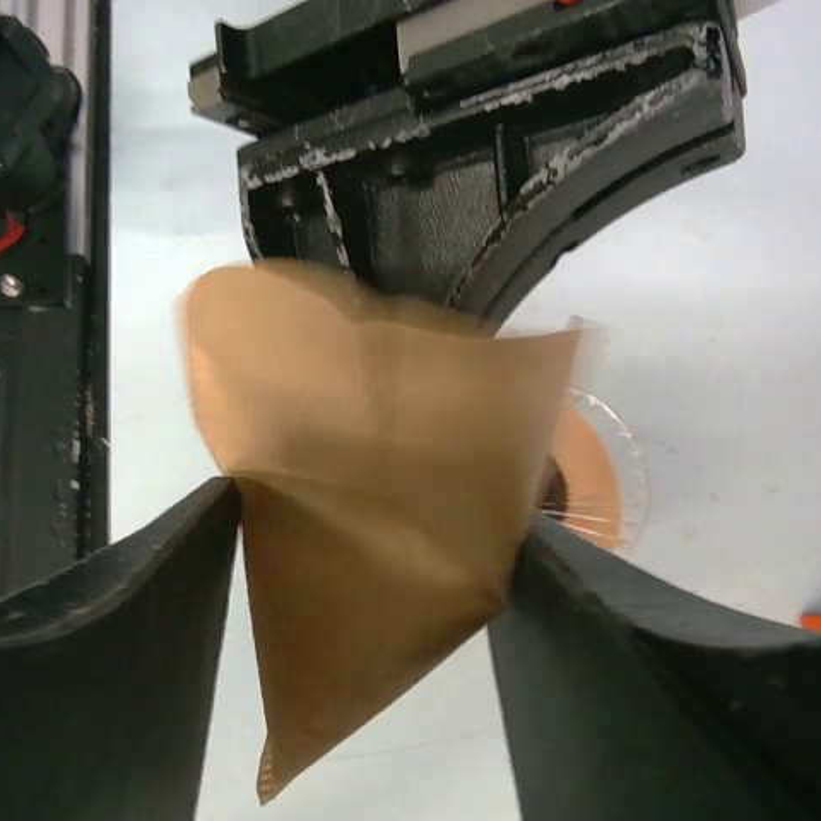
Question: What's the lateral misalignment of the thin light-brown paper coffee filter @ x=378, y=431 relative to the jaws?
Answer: The left/right gap between the gripper fingers and the thin light-brown paper coffee filter @ x=378, y=431 measures 0.5 cm right.

